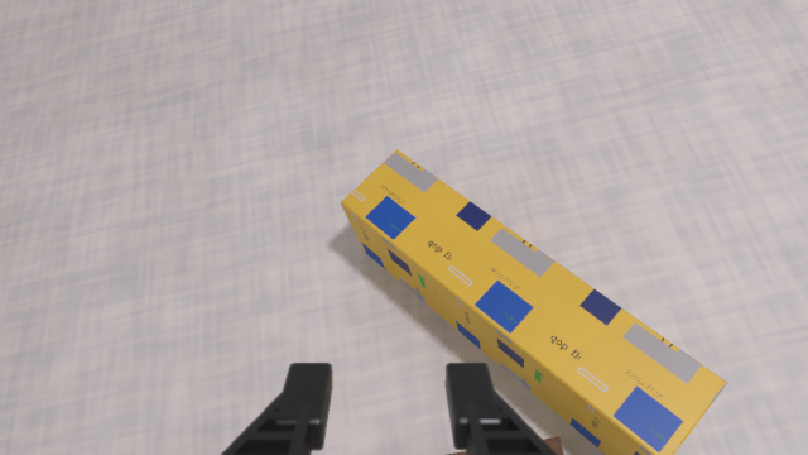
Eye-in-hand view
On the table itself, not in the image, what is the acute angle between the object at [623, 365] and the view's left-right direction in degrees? Approx. 44 deg
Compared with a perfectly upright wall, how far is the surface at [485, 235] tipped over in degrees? Approx. 90 deg
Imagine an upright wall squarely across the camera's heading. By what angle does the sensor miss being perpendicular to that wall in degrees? Approx. 31 deg
